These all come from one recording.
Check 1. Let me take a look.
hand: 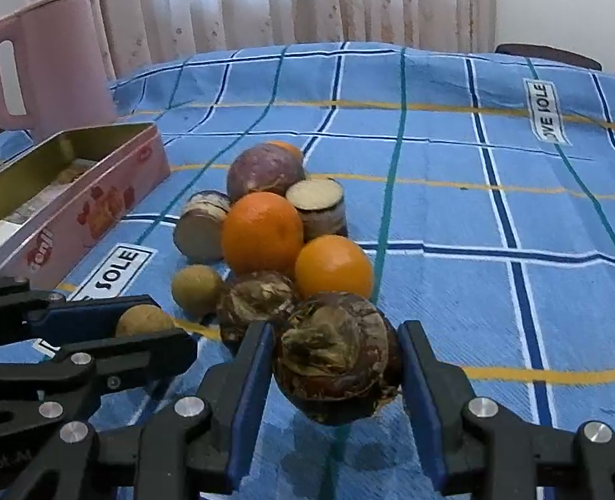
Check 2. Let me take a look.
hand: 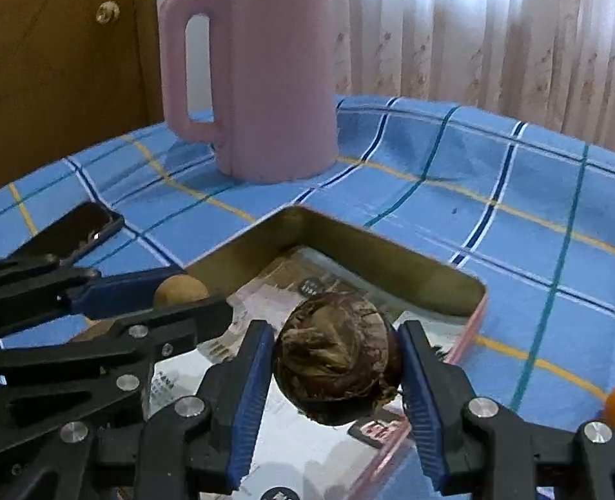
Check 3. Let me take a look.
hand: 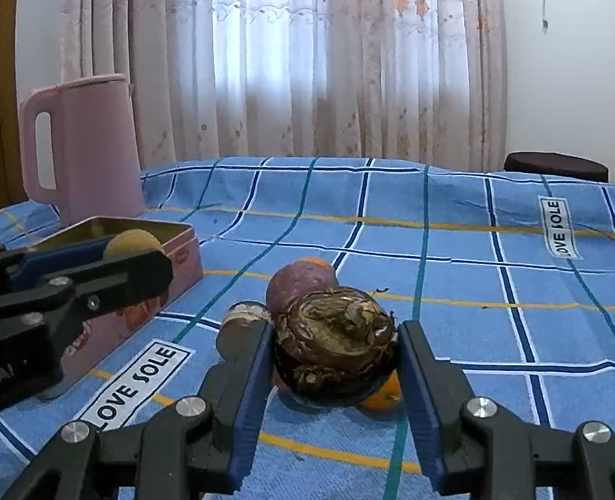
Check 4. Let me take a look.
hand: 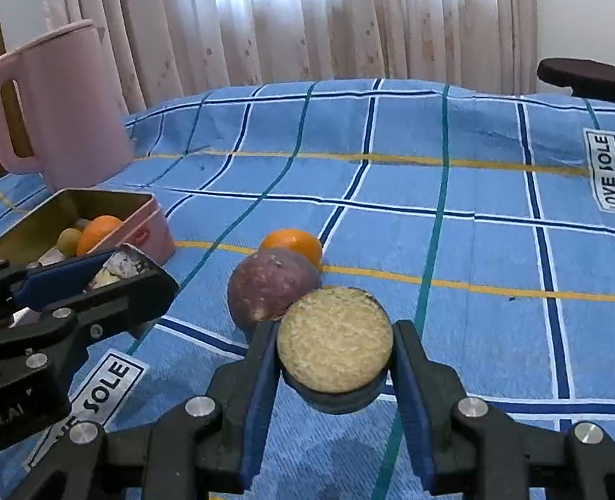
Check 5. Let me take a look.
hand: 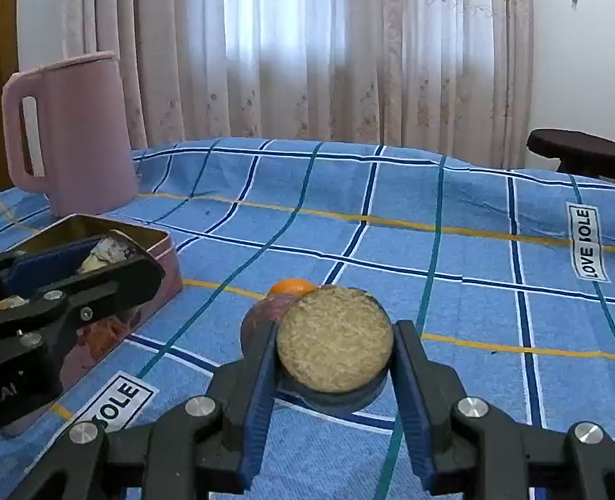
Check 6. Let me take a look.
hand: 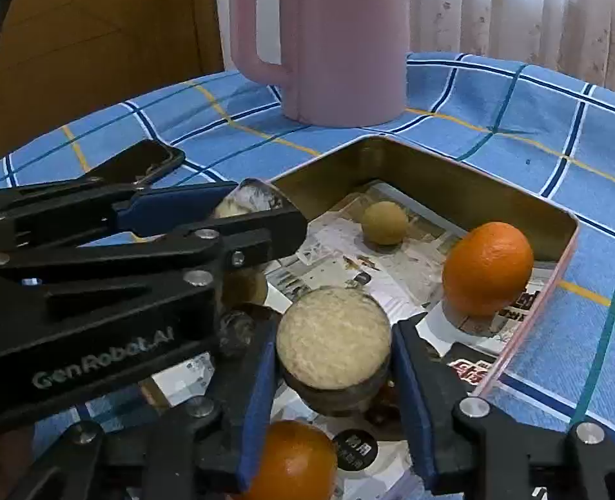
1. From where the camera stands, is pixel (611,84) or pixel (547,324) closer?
pixel (547,324)
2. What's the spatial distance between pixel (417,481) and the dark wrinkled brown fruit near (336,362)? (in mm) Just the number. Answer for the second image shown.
105
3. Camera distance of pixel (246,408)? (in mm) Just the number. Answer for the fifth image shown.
82
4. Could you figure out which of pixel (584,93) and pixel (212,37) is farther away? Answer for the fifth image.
pixel (584,93)
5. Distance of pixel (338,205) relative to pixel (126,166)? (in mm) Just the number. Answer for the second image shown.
246
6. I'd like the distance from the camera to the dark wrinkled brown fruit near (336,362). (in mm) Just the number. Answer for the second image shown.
103
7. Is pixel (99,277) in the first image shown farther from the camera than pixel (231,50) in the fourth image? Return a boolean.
false
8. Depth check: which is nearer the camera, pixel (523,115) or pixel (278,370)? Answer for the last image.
pixel (278,370)
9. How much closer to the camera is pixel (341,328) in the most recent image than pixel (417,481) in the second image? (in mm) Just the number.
47
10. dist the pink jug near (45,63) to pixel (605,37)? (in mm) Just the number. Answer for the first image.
2575
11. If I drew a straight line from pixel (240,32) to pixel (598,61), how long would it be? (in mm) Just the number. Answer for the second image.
1592
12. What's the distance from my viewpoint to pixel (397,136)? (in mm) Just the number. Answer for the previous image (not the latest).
1577
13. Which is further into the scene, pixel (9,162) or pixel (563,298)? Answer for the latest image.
pixel (9,162)
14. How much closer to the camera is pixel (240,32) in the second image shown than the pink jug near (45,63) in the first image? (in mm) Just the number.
77
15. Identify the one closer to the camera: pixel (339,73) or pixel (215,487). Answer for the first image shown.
pixel (215,487)
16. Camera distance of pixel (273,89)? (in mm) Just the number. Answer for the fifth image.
1285
